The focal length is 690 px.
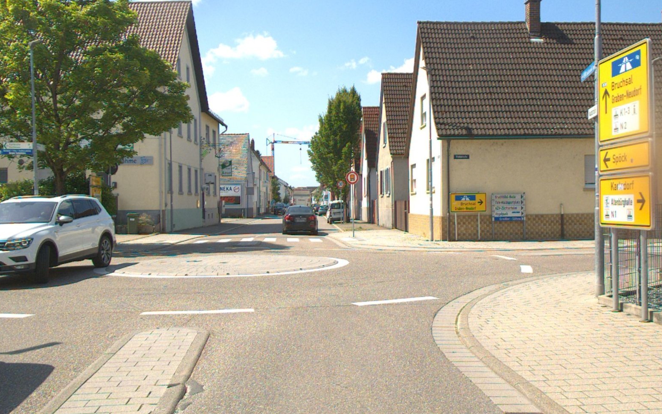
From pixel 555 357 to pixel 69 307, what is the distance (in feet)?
23.8

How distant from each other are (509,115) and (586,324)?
1940 centimetres

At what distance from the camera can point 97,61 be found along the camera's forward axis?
22.4 metres

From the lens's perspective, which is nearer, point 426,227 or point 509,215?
point 509,215

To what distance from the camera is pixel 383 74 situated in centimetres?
4358

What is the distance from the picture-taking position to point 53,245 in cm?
1424

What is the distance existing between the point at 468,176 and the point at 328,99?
1160 inches

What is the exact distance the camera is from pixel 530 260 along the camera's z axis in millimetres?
17016

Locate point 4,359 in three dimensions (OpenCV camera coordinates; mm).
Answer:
(-3278, 1457, 7056)

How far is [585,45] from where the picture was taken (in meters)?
29.4

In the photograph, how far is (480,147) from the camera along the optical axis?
85.5 ft

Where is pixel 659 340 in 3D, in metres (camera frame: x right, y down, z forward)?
(3.49, 1.36, 7.23)

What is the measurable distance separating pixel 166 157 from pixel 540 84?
21183 millimetres

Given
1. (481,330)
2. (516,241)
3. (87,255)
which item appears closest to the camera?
(481,330)

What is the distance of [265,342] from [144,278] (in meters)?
7.01

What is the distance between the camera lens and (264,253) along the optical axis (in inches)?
802

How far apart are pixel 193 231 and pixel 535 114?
22.0m

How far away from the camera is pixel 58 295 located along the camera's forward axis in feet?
39.5

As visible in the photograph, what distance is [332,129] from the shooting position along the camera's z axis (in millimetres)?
53205

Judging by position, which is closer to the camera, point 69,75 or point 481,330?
point 481,330

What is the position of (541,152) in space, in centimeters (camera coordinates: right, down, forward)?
(811, -201, 2625)

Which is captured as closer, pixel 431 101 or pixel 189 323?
pixel 189 323

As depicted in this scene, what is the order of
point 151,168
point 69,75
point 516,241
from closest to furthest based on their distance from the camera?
point 516,241 → point 69,75 → point 151,168
